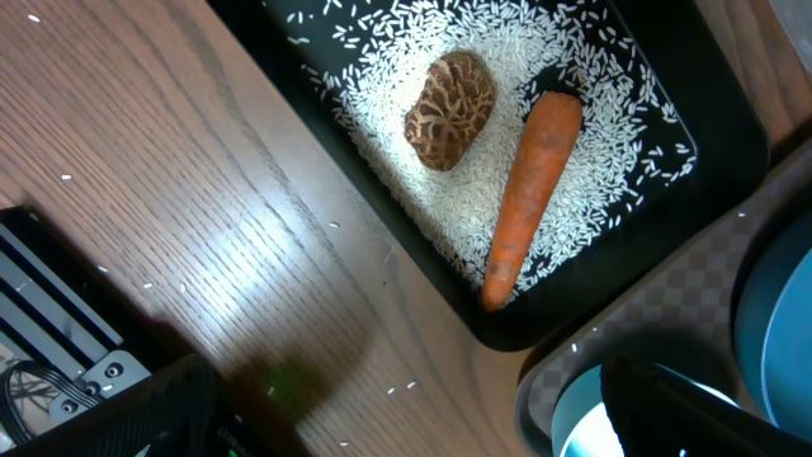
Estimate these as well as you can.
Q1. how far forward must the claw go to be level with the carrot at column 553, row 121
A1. The carrot lies ahead of the gripper tips, along the gripper axis, by 148 millimeters.

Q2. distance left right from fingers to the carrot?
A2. Compared with the fingertips, the carrot sits off to the side by 76 millimeters right.

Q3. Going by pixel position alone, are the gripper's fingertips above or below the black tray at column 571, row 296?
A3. In the image, the gripper's fingertips are below the black tray at column 571, row 296.

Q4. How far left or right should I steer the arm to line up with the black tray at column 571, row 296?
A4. Laterally, the black tray lies away from the gripper tips by 99 millimeters right.

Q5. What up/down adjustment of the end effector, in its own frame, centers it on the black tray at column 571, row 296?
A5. The TCP, moving up or down in gripper coordinates to center on the black tray at column 571, row 296, needs to go 73 millimeters down.

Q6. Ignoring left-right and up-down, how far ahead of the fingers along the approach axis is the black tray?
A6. The forward offset of the black tray from the gripper's fingertips along the gripper's axis is 135 millimeters.

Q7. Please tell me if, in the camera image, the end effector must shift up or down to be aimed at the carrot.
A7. To line up on the carrot, the camera view shows the gripper should go up.

